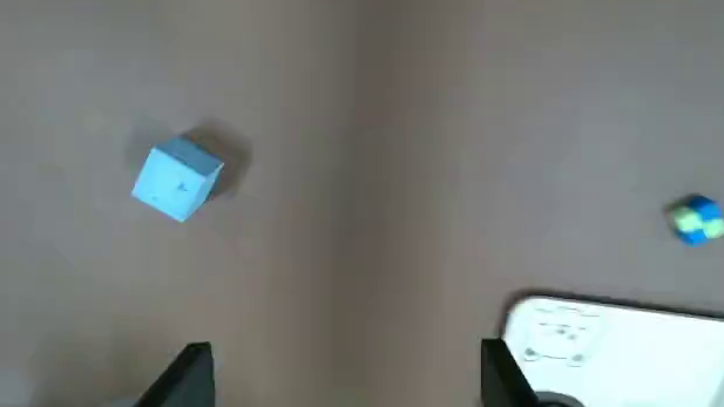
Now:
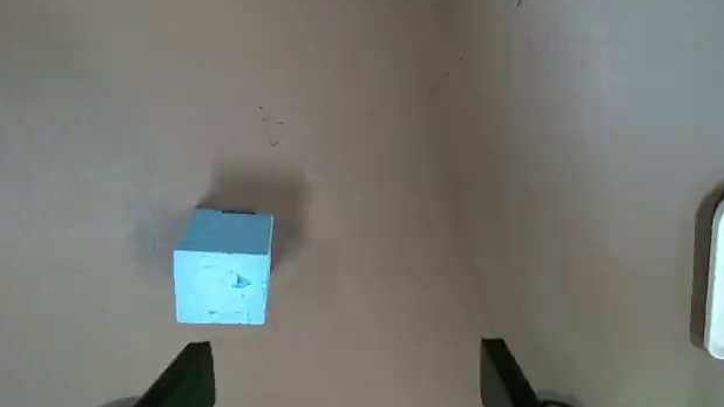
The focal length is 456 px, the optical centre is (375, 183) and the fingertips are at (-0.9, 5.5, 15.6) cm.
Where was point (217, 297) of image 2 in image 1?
[163, 190]
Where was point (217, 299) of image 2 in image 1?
[162, 192]
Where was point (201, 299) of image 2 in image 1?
[152, 187]
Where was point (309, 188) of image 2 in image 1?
[254, 156]
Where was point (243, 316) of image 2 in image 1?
[172, 210]
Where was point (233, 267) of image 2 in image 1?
[183, 175]
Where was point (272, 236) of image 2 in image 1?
[217, 175]
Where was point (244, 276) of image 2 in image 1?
[186, 184]
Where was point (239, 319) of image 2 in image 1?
[169, 211]
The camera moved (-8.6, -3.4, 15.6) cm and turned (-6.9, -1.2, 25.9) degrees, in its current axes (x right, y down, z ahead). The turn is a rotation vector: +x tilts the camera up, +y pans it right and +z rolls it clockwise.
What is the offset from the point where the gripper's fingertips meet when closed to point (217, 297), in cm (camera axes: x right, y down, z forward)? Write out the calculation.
Same point in image 1: (163, 190)
Lens distortion: small
Without the rotation = (163, 190) rotated by (6.9, 1.2, -25.9) degrees = (187, 226)
Shift in y = 226 - 297 = -71 px
Pixels from centre = 226 - 183 = 43 px
Depth = (focal length * move down - pixels from centre * move ahead) / shift = (456 * (-3.4) - 43 * 15.6) / (-71) = (-1550.4 - 670.8) / (-71) = -2221.2 / (-71) = 31.3 cm
Right of the camera = (x - centre x) * depth / focal length = (217 - 375) * 31.3 / 456 = -10.8 cm
Down from the camera = (y - centre y) * depth / focal length = (297 - 183) * 31.3 / 456 = 7.8 cm
Offset = (right, down, depth) - fingertips = (-10.8, 7.8, 31.3) - (-0.9, 5.5, 15.6) = (-9.9, 2.3, 15.7) cm
Would closing now pinch that exact spot? no
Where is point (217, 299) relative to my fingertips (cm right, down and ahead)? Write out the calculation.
Same point in image 1: (162, 192)
Lens distortion: small
Without the rotation = (162, 192) rotated by (6.9, 1.2, -25.9) degrees = (188, 228)
Shift in y = 228 - 299 = -71 px
Pixels from centre = 228 - 183 = 45 px
Depth = (focal length * move down - pixels from centre * move ahead) / shift = (456 * (-3.4) - 45 * 15.6) / (-71) = (-1550.4 - 702) / (-71) = -2252.4 / (-71) = 31.7 cm
Right of the camera = (x - centre x) * depth / focal length = (217 - 375) * 31.7 / 456 = -11.0 cm
Down from the camera = (y - centre y) * depth / focal length = (299 - 183) * 31.7 / 456 = 8.1 cm
Offset = (right, down, depth) - fingertips = (-11.0, 8.1, 31.7) - (-0.9, 5.5, 15.6) = (-10.1, 2.6, 16.1) cm
Would closing now pinch that exact spot? no
